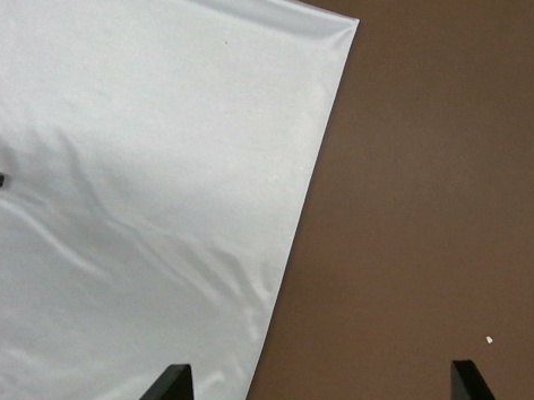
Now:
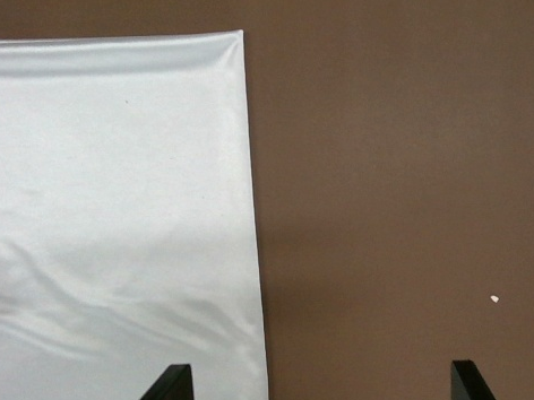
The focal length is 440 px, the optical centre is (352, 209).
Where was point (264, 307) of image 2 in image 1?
[283, 279]
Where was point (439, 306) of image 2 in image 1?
[440, 331]
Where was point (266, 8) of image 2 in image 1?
[386, 9]
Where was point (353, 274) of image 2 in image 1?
[376, 276]
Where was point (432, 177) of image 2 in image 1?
[476, 214]
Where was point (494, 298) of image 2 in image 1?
[489, 340]
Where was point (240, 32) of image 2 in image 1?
[356, 21]
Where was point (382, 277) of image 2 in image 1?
[401, 288]
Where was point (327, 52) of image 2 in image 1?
[426, 69]
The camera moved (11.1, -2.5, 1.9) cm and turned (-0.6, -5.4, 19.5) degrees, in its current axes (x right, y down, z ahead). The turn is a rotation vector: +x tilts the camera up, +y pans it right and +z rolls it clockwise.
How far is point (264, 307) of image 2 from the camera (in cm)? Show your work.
Match in image 1: (283, 279)
Lens distortion: small
Corrected for the turn = (283, 279) rotated by (0.6, 5.4, -19.5) degrees = (350, 286)
Parallax in x = 350 - 264 = 86 px
Pixels from centre = 350 - 352 = -2 px
Depth = (focal length * move right - pixels from centre * move ahead) / parallax = (440 * 11.1 - (-2) * 1.9) / 86 = (4884 - (-3.8)) / 86 = 4887.8 / 86 = 56.8 cm
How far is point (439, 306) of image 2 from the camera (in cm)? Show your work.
Match in image 1: (440, 331)
Lens distortion: small
Corrected for the turn = (440, 331) rotated by (0.6, 5.4, -19.5) degrees = (519, 285)
Parallax in x = 519 - 439 = 80 px
Pixels from centre = 519 - 352 = 167 px
Depth = (focal length * move right - pixels from centre * move ahead) / parallax = (440 * 11.1 - 167 * 1.9) / 80 = (4884 - 317.3) / 80 = 4566.7 / 80 = 57.1 cm
